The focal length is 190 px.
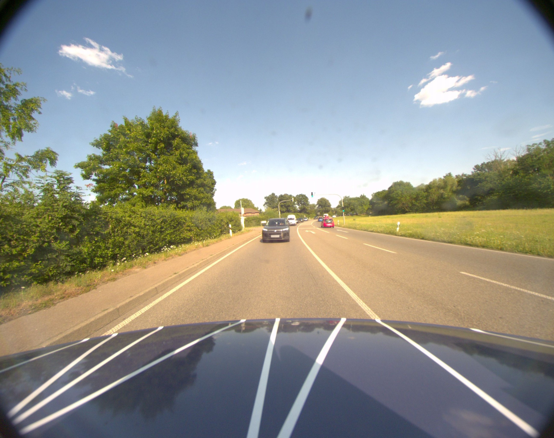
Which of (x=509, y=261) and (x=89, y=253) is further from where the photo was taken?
(x=509, y=261)

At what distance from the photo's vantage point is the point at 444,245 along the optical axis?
32.9 ft

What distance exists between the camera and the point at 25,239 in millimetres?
4258

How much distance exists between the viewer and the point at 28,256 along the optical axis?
13.9ft

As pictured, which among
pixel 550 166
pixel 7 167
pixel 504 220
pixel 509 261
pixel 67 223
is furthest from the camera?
pixel 550 166

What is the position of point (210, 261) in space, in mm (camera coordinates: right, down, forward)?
(-2639, 1556, 7590)

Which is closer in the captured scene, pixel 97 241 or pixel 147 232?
pixel 97 241

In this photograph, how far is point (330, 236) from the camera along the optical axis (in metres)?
16.8

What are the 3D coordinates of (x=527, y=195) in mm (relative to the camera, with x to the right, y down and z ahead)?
(50036, -5186, 39089)

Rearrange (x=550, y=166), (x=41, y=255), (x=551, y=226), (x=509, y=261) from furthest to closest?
(x=550, y=166)
(x=551, y=226)
(x=509, y=261)
(x=41, y=255)

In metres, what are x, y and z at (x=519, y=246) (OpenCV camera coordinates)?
(9.15, 0.96, 7.36)

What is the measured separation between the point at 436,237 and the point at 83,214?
16.6m

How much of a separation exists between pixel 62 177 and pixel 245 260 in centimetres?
602

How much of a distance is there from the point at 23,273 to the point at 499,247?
15207 millimetres

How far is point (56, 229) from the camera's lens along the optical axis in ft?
16.1

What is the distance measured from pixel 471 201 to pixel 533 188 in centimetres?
2466

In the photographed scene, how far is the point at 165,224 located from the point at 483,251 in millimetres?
14432

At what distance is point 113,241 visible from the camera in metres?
6.75

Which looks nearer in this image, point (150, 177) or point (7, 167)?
point (7, 167)

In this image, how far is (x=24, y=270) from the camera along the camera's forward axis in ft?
14.0

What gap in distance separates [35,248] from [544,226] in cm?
2320

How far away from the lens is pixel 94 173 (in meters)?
14.0

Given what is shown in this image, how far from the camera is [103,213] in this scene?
6.53 metres
